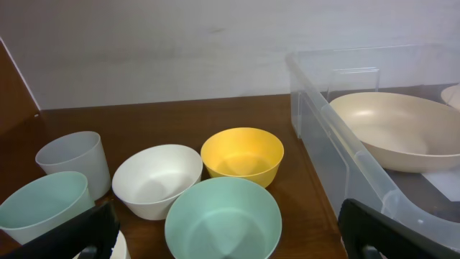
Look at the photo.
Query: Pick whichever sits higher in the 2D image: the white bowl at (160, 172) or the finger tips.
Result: The white bowl at (160, 172) is higher in the 2D image.
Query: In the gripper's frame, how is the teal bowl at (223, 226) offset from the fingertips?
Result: In the tool frame, the offset from the fingertips to the teal bowl at (223, 226) is 0.9 cm left, 15.5 cm down and 13.0 cm forward.
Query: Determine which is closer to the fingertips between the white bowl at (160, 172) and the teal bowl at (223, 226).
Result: Between the white bowl at (160, 172) and the teal bowl at (223, 226), the closer to the fingers is the teal bowl.
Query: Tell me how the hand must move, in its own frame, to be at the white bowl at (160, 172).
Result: The TCP reaches the white bowl at (160, 172) after a tool-frame translation of 11.0 cm left, 14.8 cm down and 22.8 cm forward.
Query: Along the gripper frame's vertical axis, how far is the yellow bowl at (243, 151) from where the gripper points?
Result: For the arm to point straight at the yellow bowl at (243, 151), its up/down shift in the gripper's own frame is 13.5 cm down.
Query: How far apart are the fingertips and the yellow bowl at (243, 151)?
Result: The Euclidean distance from the gripper fingertips to the yellow bowl at (243, 151) is 30.3 cm.
